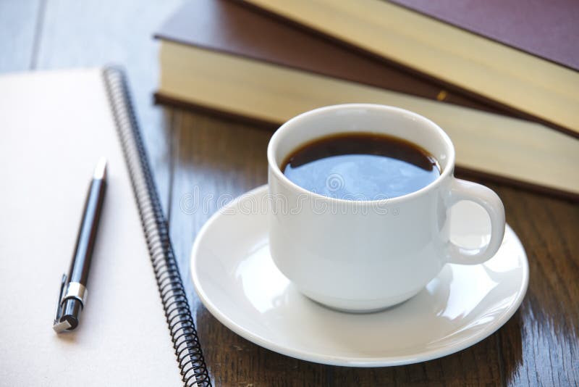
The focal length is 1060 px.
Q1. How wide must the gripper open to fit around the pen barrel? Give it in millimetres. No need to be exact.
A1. 8 mm

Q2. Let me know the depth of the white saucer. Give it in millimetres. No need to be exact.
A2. 448 mm

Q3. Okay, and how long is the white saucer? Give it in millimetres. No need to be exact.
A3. 140 mm

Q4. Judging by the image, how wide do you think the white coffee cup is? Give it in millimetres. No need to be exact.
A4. 85 mm

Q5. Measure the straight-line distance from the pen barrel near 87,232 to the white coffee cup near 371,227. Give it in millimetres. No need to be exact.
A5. 146 mm

